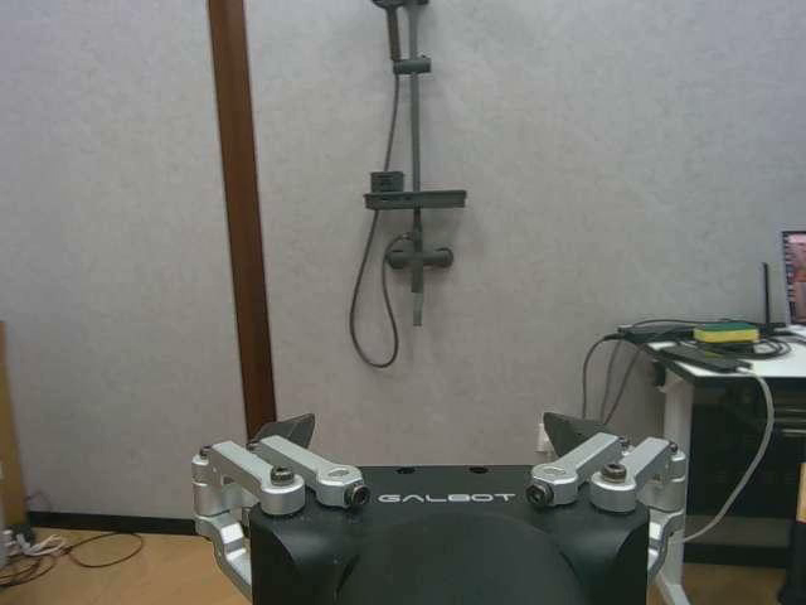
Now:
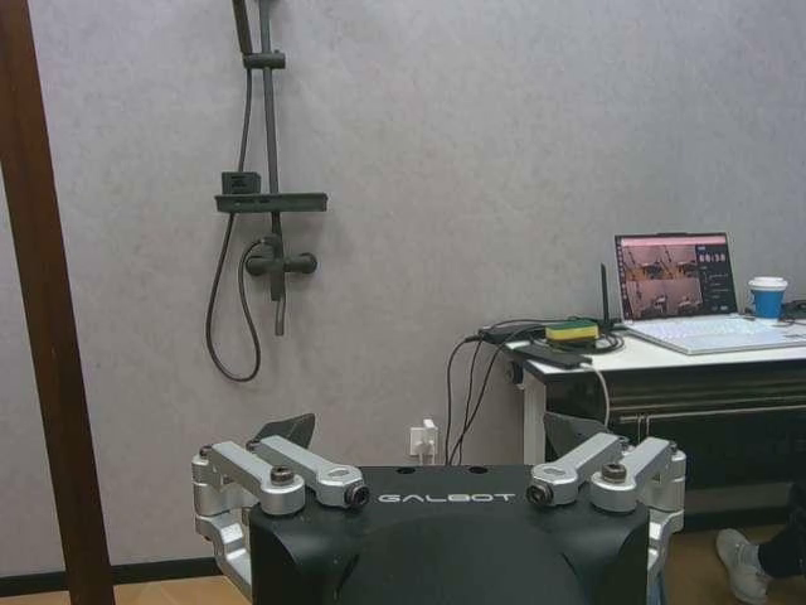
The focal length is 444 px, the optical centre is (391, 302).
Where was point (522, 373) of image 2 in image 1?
[664, 375]
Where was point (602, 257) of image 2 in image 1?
[764, 255]
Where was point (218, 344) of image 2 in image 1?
[360, 332]
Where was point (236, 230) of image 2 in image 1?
[379, 225]
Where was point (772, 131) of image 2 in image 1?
out of view
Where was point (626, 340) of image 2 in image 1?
[793, 347]
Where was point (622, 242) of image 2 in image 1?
[791, 239]
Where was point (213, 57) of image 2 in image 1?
[365, 66]
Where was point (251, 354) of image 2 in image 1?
[389, 343]
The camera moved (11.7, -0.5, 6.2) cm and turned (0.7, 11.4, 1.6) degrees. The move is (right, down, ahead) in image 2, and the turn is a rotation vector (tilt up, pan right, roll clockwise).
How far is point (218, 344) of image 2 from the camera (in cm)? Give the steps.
Same point in image 1: (360, 332)
Lens distortion: small
Without the rotation = (360, 332) rotated by (-0.7, -11.4, -1.6) degrees = (270, 341)
Shift in x = 270 - 218 = 52 px
Pixels from centre = 270 - 391 = -121 px
Depth = (focal length * move right - pixels from centre * move ahead) / shift = (444 * 11.7 - (-121) * 6.2) / 52 = (5194.8 - (-750.2)) / 52 = 5945 / 52 = 114.3 cm
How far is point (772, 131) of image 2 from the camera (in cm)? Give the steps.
Same point in image 1: out of view, so can't triangulate
Depth by eye: about 121.5 cm
